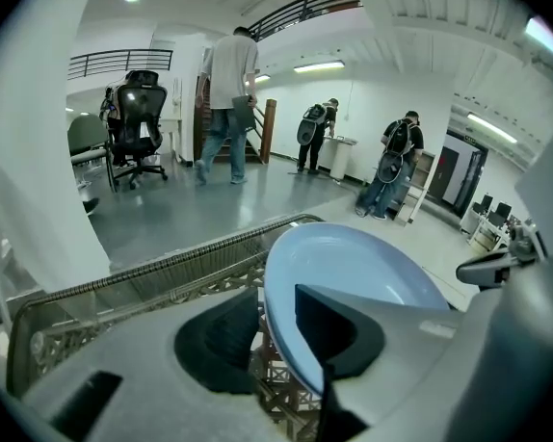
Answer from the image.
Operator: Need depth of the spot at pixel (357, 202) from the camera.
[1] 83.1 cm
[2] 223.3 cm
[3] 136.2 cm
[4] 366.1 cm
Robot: 2
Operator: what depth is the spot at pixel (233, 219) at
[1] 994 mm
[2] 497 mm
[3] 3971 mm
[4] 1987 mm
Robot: 1
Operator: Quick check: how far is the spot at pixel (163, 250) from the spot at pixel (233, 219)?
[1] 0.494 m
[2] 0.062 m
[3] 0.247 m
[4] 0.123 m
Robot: 1
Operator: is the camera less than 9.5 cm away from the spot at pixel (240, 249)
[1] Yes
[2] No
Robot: 2
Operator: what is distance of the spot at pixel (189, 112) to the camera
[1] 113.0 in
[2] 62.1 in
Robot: 2
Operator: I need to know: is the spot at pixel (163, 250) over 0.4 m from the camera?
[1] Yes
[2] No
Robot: 1
